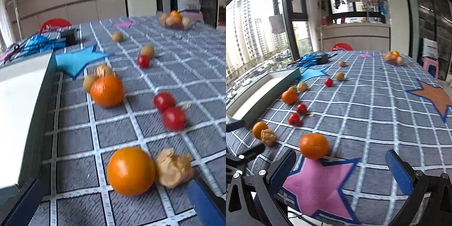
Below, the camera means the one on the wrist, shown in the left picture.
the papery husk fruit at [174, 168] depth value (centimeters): 11
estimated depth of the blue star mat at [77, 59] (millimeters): 327
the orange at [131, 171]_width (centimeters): 3
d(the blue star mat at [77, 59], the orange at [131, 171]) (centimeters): 29
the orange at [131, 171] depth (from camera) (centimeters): 11
